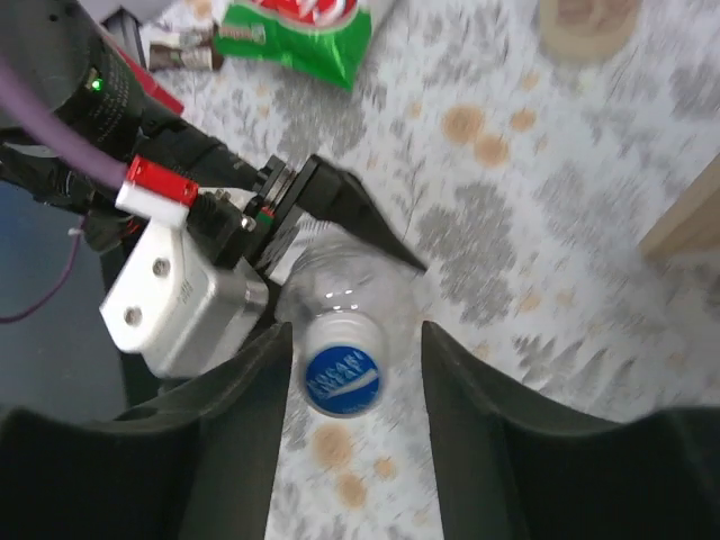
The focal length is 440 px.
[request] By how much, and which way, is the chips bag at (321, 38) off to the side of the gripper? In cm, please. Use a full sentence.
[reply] Lining my fingers up with the chips bag takes a sideways move of 3.7cm to the left.
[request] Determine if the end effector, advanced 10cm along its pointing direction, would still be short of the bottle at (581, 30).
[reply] yes
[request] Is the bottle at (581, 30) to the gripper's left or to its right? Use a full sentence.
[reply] Relative to my fingers, the bottle at (581, 30) is on my right.
